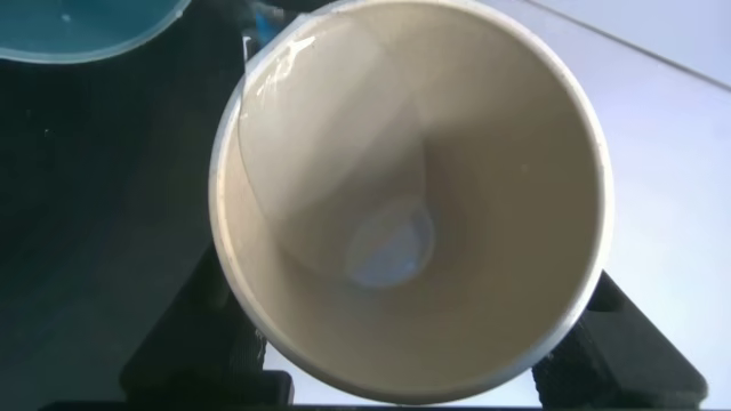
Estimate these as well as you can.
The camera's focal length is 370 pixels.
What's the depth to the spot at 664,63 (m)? 0.313 meters
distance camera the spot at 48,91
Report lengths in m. 0.169 meters
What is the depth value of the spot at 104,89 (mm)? 184 millimeters
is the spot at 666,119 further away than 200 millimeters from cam yep
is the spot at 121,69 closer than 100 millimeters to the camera nope
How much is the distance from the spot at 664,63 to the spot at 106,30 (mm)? 399 millimeters
